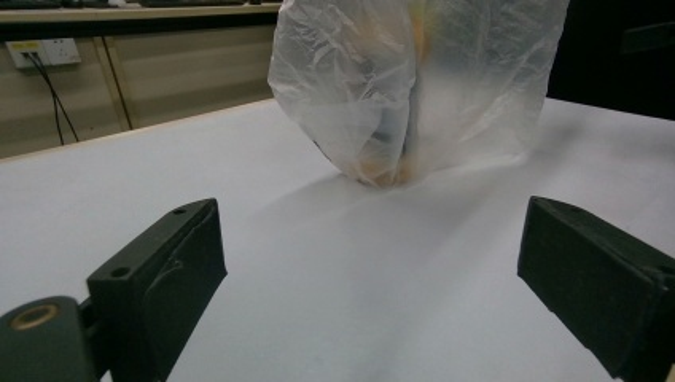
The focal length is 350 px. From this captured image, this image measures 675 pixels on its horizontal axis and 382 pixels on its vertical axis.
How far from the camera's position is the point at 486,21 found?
278mm

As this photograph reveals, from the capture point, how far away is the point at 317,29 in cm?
22.6

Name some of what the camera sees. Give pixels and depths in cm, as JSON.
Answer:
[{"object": "bag", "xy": [414, 88], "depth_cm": 27.3}, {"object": "wall socket", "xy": [43, 53], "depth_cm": 114.3}]

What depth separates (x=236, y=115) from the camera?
0.479m

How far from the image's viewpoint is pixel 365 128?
265mm

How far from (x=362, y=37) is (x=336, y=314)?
177 millimetres

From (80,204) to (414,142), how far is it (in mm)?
294

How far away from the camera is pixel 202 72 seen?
1572 mm

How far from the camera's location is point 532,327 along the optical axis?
19.4 cm

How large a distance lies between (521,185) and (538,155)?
0.084 m

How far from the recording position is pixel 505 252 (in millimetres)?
248

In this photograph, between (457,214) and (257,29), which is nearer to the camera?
(457,214)

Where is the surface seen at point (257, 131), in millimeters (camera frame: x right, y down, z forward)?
(-101, -75, 432)

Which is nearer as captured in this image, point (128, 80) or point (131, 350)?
point (131, 350)

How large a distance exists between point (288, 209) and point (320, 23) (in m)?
0.145

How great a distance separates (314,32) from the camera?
0.746 ft

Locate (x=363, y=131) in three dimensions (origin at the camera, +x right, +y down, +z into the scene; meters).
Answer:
(0.020, -0.046, 0.267)

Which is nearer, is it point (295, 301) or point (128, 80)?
point (295, 301)
